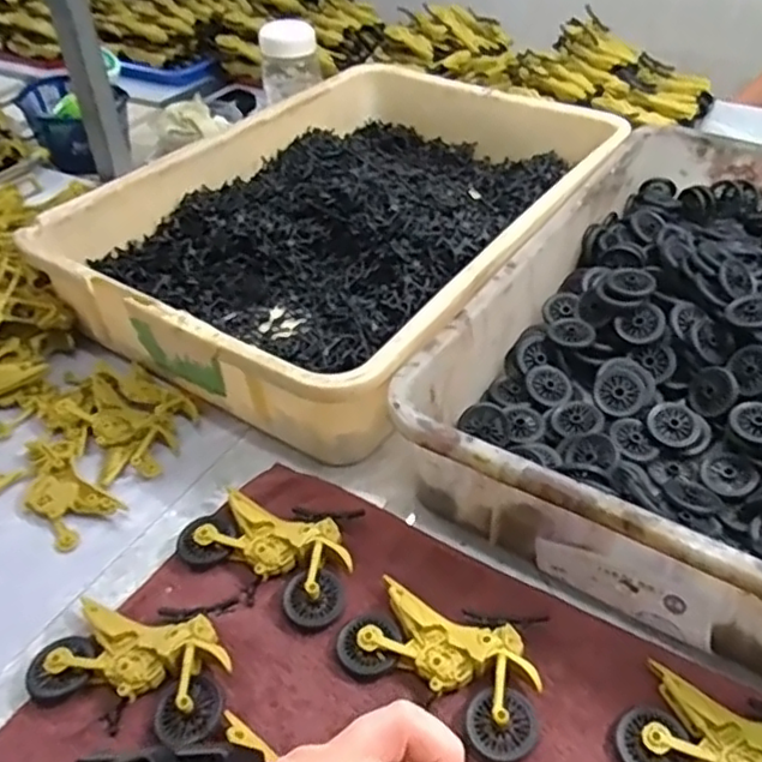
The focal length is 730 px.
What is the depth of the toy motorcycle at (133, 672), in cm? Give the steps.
Opposite edges: (44, 650), (216, 727)
True span ≈ 10.6 cm
Apparent span = √((216 - 44)² + (727 - 650)²) = 188 px
Depth = focal length × true span / apparent span = 730 × 10.6 / 188 = 41.2 cm
